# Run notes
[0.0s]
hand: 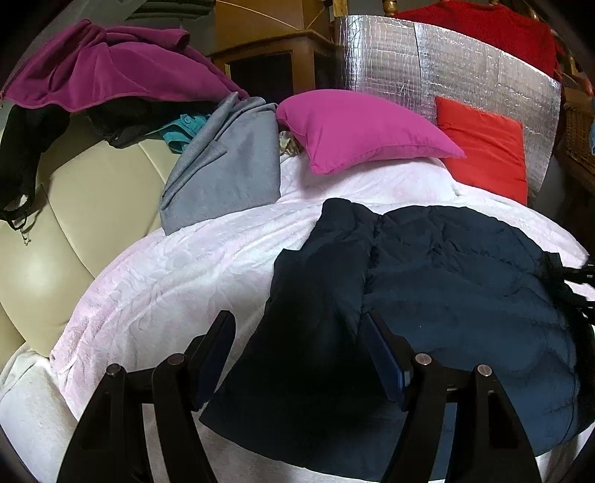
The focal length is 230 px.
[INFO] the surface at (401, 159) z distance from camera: 44.1 centimetres.
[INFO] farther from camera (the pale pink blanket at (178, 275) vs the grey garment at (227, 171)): The grey garment.
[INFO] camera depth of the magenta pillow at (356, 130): 35.6 centimetres.
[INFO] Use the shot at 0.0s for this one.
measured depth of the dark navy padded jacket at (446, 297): 15.4 centimetres.
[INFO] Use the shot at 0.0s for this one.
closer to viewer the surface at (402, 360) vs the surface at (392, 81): The surface at (402, 360).
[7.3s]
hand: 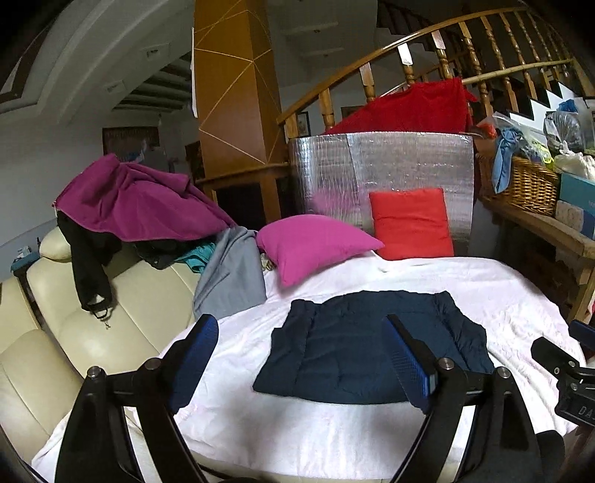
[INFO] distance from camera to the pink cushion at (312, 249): 73.6 centimetres.
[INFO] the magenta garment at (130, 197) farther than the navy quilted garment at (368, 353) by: 16.7 centimetres.
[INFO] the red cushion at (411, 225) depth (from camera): 96.3 centimetres.
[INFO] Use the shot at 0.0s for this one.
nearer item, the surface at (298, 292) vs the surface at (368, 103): The surface at (298, 292).
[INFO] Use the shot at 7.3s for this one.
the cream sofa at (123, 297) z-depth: 51.3 centimetres.
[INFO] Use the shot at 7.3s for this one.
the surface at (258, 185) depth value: 105.4 centimetres.
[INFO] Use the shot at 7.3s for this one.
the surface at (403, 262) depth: 85.0 centimetres.
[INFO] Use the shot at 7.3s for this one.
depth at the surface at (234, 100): 90.4 centimetres.
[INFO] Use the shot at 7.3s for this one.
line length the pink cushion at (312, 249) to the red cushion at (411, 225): 54.9 centimetres.
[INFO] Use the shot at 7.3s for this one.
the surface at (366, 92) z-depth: 96.0 centimetres.
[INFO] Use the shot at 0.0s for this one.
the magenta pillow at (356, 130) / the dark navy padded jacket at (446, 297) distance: 32.9 centimetres.
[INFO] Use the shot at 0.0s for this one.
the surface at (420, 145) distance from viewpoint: 37.9 centimetres.
